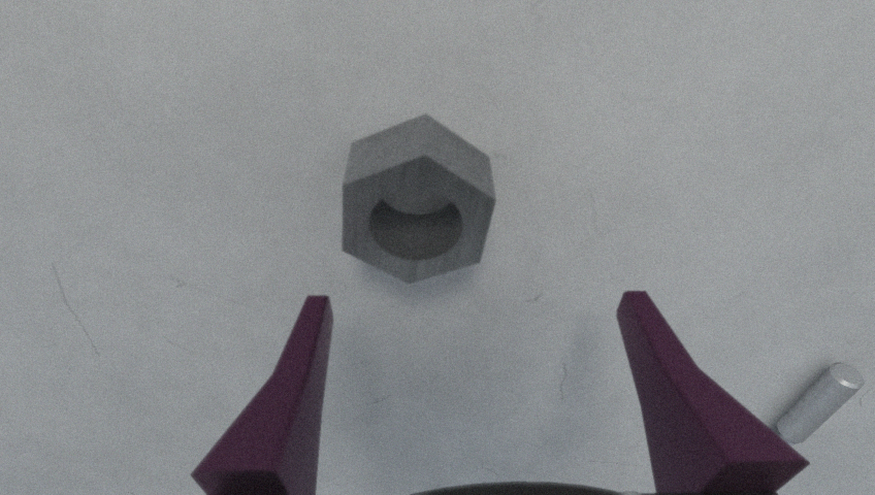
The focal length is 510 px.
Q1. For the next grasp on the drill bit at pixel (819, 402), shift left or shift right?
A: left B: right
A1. B

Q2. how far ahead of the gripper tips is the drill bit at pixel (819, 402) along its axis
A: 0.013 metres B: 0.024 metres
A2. A

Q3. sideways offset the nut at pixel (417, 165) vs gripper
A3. Left: 0.013 metres

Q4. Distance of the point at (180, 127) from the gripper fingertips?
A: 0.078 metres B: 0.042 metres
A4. A

